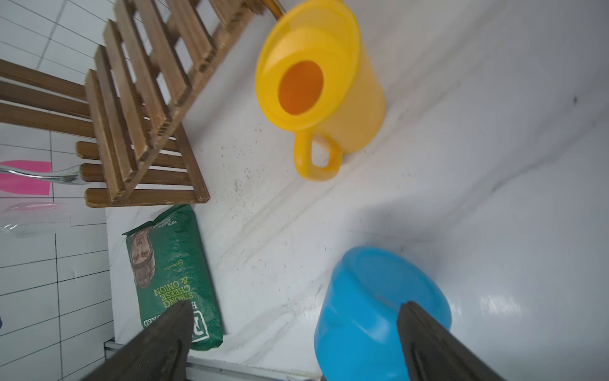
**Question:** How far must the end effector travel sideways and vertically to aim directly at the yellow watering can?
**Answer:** right: 0.018 metres; up: 0.111 metres

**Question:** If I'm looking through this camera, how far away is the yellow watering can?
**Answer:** ~0.156 metres

